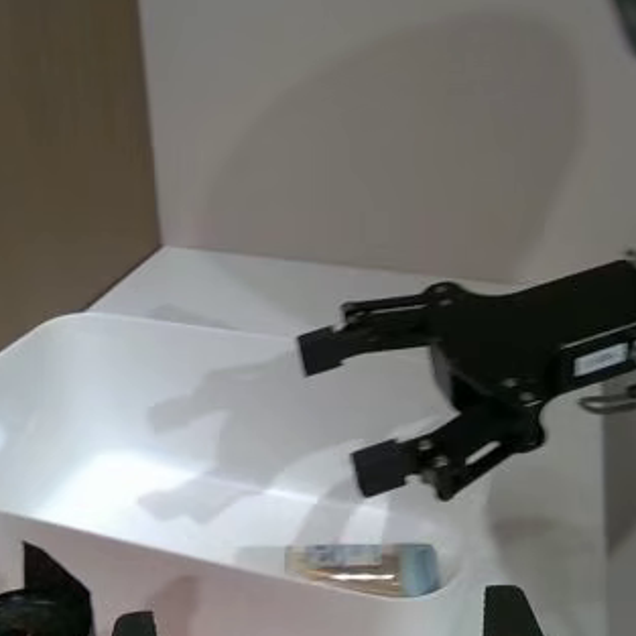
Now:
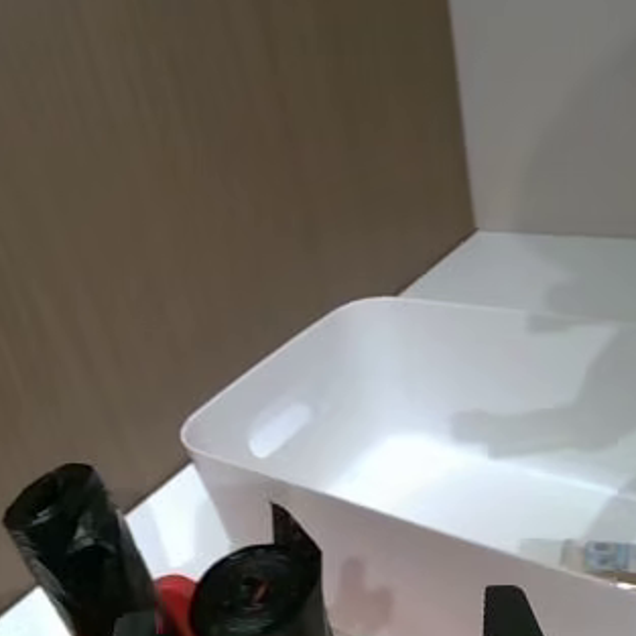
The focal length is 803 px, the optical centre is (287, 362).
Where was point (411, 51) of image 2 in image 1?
[105, 60]
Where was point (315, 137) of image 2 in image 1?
[7, 137]
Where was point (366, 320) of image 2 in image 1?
[71, 338]
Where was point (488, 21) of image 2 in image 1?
[180, 41]
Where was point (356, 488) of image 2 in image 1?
[67, 510]
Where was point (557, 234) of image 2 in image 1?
[241, 253]
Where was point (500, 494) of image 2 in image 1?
[211, 508]
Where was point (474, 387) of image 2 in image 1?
[184, 403]
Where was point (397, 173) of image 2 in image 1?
[89, 183]
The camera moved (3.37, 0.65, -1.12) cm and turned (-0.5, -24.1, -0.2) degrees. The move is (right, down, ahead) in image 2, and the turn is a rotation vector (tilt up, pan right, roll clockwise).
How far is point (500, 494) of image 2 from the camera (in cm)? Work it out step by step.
In image 1: (211, 508)
Lens distortion: small
Corrected for the turn = (211, 508) rotated by (0.5, 24.1, 0.2) degrees = (558, 508)
Disparity in x = 558 - 500 = 58 px
Pixels from centre = 558 - 287 = 271 px
Depth = (focal length * move right - pixels from centre * move ahead) / disparity = (803 * 3.37 - 271 * (-1.12)) / 58 = (2706.11 - (-303.52)) / 58 = 3009.63 / 58 = 51.9 cm
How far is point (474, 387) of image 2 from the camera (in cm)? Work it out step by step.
In image 1: (184, 403)
Lens distortion: small
Corrected for the turn = (184, 403) rotated by (0.5, 24.1, 0.2) degrees = (529, 397)
Disparity in x = 529 - 474 = 55 px
Pixels from centre = 529 - 287 = 242 px
Depth = (focal length * move right - pixels from centre * move ahead) / disparity = (803 * 3.37 - 242 * (-1.12)) / 55 = (2706.11 - (-271.04)) / 55 = 2977.15 / 55 = 54.1 cm
